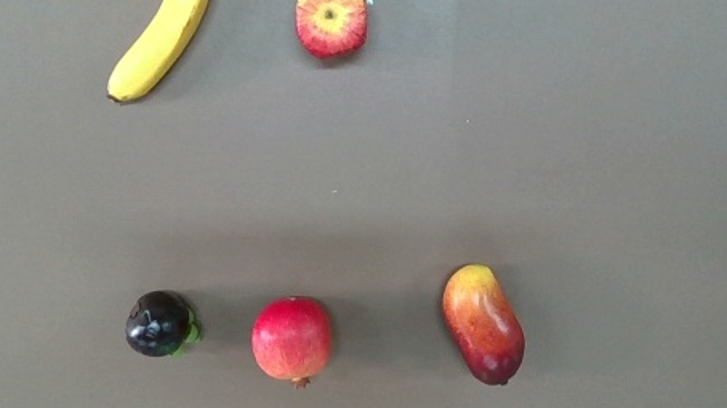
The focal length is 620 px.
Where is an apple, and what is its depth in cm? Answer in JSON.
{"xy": [330, 8], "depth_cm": 53.9}
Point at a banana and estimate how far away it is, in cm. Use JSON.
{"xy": [173, 24], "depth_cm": 55.7}
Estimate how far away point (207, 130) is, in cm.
60.2
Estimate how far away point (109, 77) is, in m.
0.592
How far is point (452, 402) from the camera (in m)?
0.654
